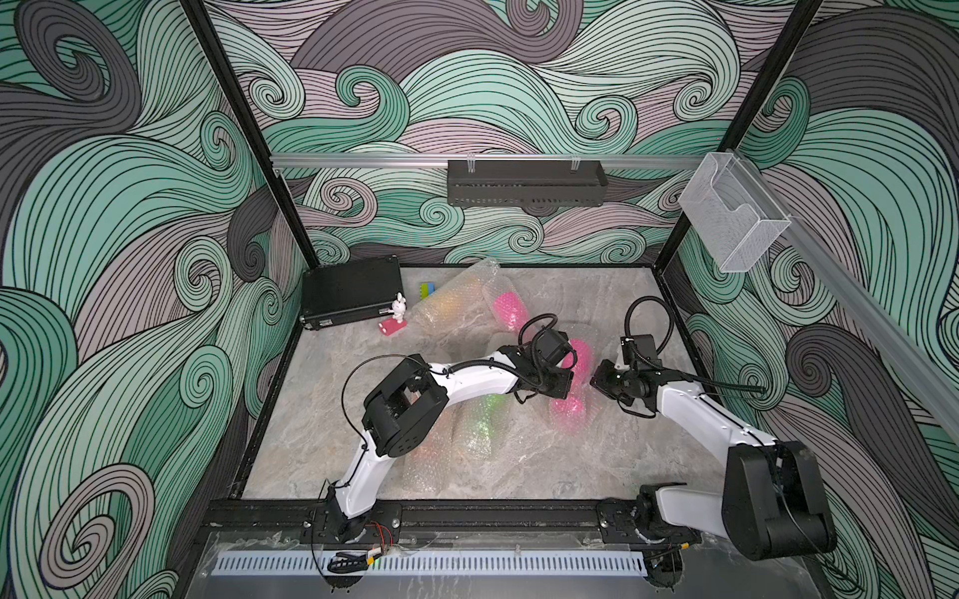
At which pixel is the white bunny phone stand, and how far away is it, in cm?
(399, 307), 102.9 cm
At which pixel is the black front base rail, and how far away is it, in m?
(616, 515), 0.747 m
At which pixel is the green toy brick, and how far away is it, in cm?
(425, 290), 116.4 cm
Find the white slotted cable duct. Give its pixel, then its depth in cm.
(626, 562), 70.8 cm
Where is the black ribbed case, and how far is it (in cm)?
(370, 285), 119.6 cm
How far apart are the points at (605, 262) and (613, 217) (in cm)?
19.6
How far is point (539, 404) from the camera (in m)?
0.920
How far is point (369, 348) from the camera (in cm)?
102.6
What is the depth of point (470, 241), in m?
1.204
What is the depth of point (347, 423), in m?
0.518
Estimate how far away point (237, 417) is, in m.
0.870
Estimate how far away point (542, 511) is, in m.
0.767
